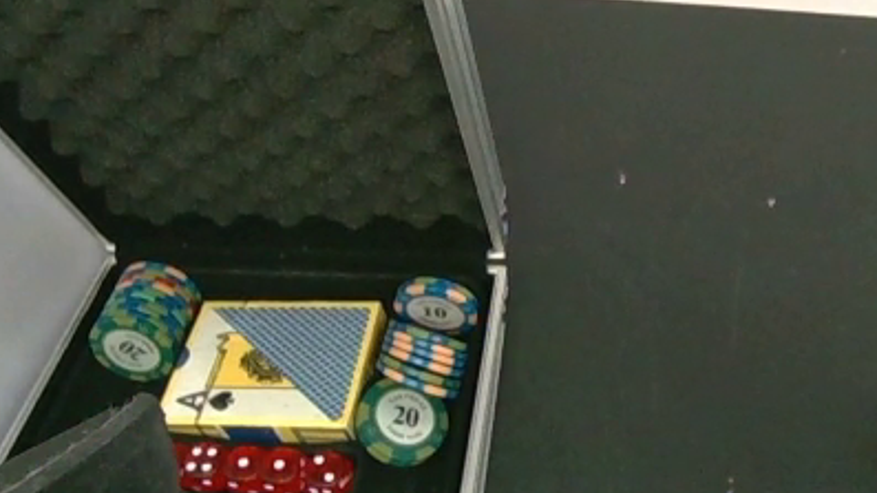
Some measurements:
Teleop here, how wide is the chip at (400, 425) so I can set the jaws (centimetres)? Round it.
approx. 4cm
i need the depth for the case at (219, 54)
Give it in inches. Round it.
approx. 13in
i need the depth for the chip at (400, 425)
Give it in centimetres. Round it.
approx. 37cm
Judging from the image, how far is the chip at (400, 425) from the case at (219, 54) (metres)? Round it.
approx. 0.17m
